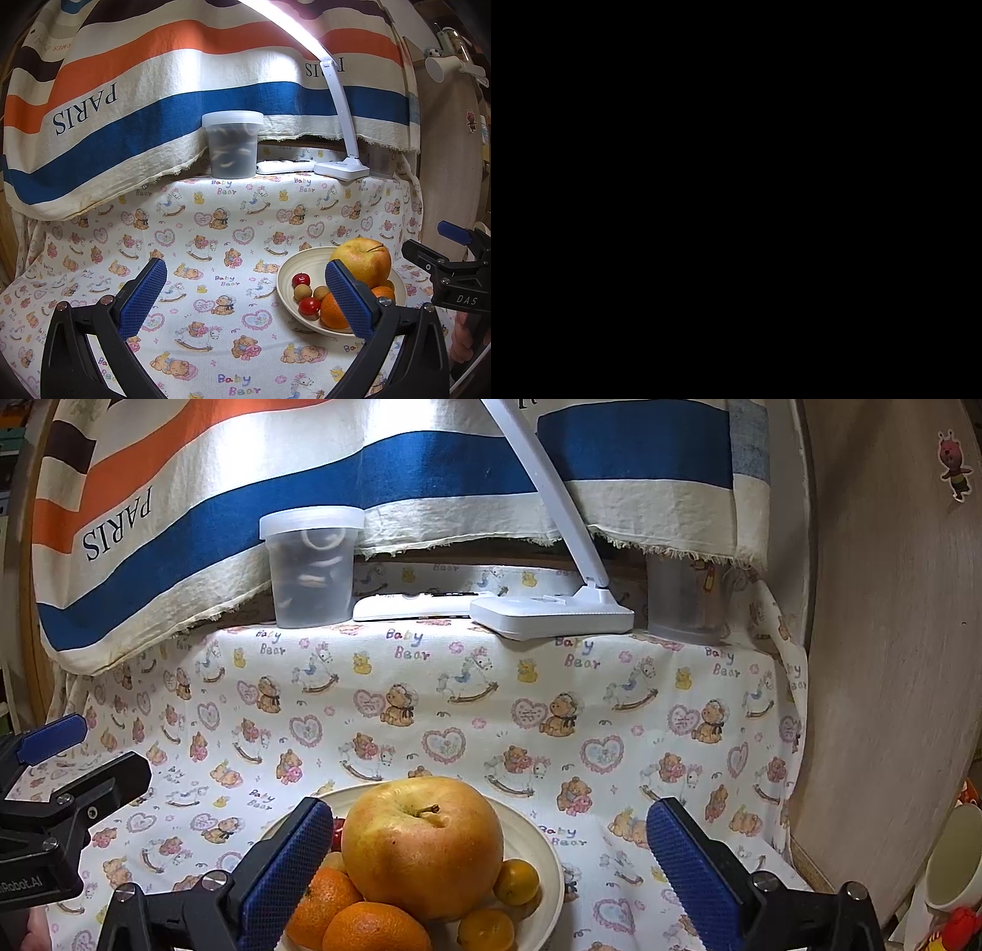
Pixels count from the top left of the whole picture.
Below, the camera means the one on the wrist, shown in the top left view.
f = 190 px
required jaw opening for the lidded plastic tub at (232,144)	80 mm
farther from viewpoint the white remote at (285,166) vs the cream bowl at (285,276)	the white remote
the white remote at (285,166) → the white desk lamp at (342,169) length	108 mm
